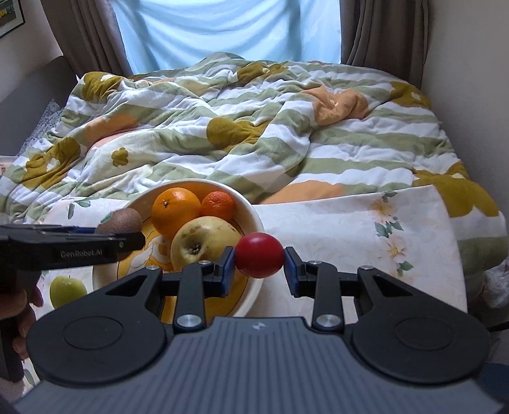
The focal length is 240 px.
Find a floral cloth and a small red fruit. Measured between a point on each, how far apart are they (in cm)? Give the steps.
Floral cloth: at (350, 229), depth ≈ 25.2 cm
Small red fruit: at (259, 255), depth ≈ 13.0 cm
Offset across the image ≈ 10.3 cm
Depth offset = 25.2 - 13.0 = 12.2 cm
Distance = √(offset across the image² + depth offset²) = √(10.3² + 12.2²) = 16.0 cm
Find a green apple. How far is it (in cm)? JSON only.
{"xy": [67, 290], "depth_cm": 18.6}
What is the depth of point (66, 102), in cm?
104.7
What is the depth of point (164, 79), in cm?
89.0
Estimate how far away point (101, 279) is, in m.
0.208
